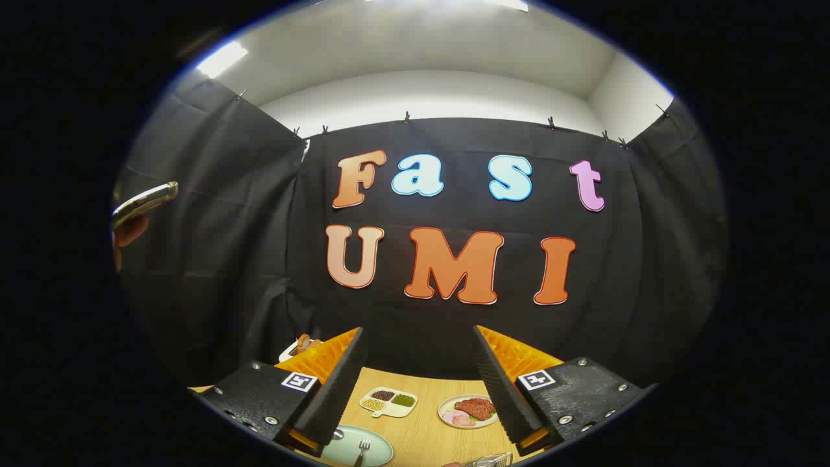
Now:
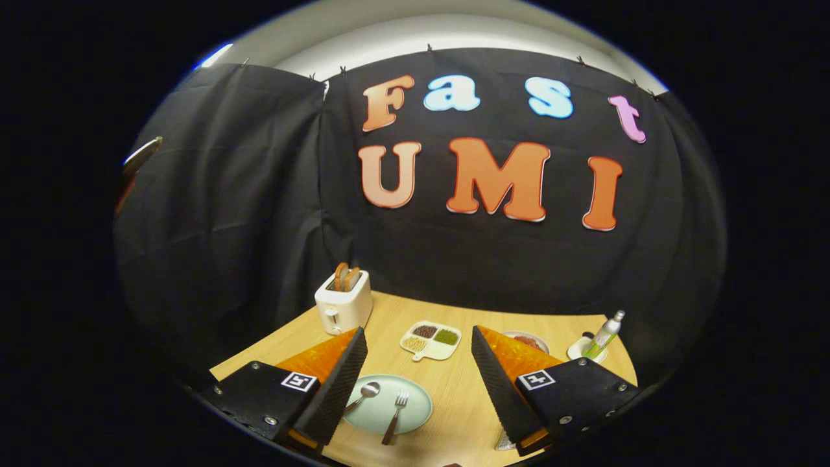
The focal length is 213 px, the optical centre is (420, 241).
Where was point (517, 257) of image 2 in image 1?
[471, 335]
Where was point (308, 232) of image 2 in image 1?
[272, 297]
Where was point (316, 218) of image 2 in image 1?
[281, 285]
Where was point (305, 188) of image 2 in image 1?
[273, 254]
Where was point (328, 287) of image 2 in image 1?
[290, 356]
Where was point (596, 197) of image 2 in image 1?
[547, 276]
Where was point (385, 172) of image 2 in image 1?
[349, 253]
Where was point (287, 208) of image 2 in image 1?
[255, 271]
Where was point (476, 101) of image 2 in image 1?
[439, 186]
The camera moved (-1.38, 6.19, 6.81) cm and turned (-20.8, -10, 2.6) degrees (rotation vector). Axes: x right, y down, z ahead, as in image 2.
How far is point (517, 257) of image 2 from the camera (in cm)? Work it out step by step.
Match in image 1: (471, 335)
Lens distortion: too large to triangulate
Estimated depth ~ 74.9 cm
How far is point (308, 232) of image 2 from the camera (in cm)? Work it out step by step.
Match in image 1: (272, 297)
Lens distortion: too large to triangulate
Estimated depth ~ 95.6 cm
